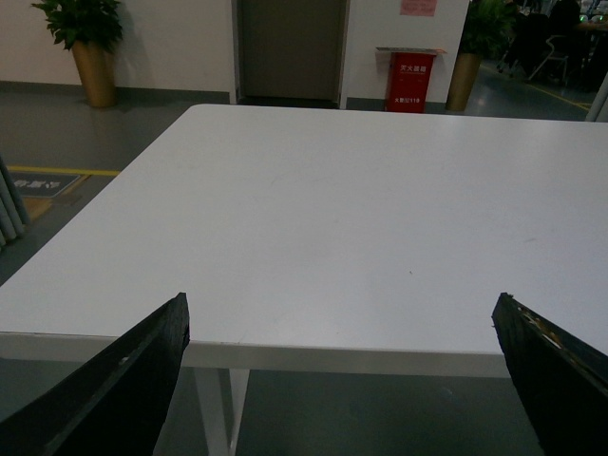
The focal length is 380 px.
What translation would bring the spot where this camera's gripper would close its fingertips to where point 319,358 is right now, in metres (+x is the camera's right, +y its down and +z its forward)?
(0.002, 0.063, 0.155)

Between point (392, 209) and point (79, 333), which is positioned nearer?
point (79, 333)

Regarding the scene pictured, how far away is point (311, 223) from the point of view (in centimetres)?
39.3

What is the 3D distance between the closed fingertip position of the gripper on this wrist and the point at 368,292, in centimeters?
20.7

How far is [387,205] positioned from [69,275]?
0.320 meters

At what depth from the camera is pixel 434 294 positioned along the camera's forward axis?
0.996 ft

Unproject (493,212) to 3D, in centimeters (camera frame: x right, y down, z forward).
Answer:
(21.8, -2.5, 43.3)

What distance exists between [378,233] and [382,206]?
6.0 cm

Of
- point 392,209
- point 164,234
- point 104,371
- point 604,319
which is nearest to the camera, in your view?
point 104,371

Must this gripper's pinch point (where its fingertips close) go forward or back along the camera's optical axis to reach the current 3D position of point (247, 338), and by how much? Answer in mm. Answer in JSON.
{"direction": "forward", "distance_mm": 154}

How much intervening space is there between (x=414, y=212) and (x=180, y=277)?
259 millimetres

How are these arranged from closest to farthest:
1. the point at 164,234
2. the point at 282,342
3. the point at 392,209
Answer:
the point at 282,342, the point at 164,234, the point at 392,209

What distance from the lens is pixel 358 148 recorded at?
0.600 meters

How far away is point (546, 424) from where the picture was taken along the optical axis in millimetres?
82

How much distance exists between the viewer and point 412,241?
1.215 ft

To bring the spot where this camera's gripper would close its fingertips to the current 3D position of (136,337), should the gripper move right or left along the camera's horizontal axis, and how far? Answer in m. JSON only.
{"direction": "left", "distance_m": 0.045}

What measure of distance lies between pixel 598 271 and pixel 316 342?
0.907ft

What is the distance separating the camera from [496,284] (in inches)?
12.56

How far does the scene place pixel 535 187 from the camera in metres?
0.501

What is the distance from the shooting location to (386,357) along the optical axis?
25.6 centimetres

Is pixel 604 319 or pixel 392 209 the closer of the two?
pixel 604 319

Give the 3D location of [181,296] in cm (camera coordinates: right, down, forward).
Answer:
(-3.3, 1.7, 10.2)

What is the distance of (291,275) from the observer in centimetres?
31.8

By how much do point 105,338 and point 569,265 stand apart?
39.3 centimetres

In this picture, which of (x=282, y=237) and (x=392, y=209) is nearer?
(x=282, y=237)

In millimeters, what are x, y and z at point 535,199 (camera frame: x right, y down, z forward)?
(289, -43, 469)

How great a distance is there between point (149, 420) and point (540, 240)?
0.409m
